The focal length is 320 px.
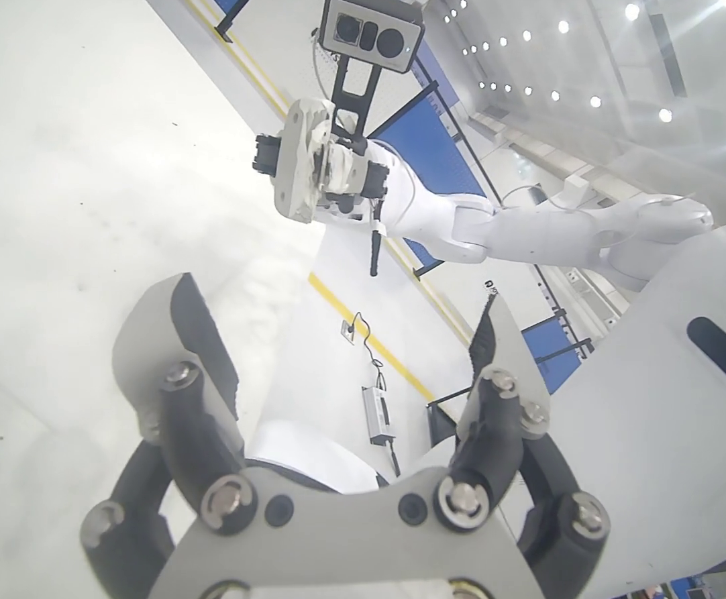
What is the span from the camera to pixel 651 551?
0.913ft

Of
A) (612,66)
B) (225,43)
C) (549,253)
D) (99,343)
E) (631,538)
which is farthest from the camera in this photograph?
(612,66)

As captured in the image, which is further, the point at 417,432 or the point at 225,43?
the point at 225,43

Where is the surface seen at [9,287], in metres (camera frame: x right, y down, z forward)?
(-0.257, -0.008, 0.211)

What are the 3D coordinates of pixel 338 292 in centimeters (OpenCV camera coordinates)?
(-16.3, -4.6, 215.3)

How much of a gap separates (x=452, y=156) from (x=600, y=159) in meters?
3.67

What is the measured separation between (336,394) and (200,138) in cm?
134.4

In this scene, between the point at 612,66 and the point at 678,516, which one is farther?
the point at 612,66

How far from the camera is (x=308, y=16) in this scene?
7.885 feet

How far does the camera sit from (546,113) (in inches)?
220.64

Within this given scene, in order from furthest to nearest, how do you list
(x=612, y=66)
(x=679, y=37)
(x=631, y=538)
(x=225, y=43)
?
(x=612, y=66) > (x=679, y=37) > (x=225, y=43) > (x=631, y=538)

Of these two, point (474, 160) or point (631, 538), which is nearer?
point (631, 538)

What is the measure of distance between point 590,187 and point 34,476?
250.16 inches

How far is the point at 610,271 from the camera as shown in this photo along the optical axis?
43.3 cm

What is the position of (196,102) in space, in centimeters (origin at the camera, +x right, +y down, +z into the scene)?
(-29.4, -34.7, 53.6)

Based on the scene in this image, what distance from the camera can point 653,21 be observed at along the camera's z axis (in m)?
3.27

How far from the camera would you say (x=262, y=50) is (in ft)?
8.47

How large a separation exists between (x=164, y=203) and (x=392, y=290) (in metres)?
2.72

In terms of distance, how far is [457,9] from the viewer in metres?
5.21

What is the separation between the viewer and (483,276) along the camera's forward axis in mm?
3855

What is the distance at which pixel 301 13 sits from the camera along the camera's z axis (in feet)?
7.86

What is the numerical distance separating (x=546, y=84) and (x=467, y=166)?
3.79 meters

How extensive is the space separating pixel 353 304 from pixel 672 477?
201.0 cm
